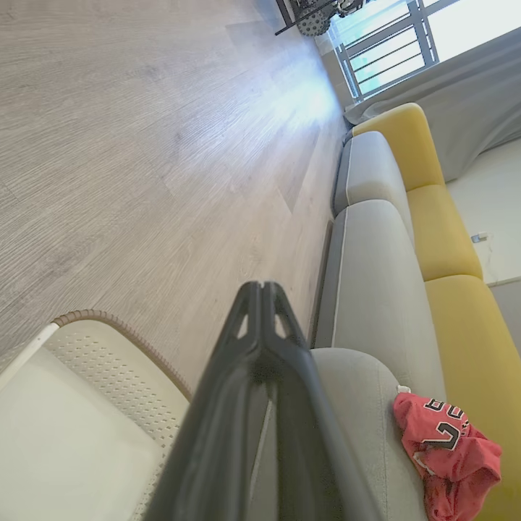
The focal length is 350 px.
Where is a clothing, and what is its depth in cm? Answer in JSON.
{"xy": [454, 454], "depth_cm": 55.7}
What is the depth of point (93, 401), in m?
0.459
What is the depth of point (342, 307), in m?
1.243
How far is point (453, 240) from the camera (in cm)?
217.7
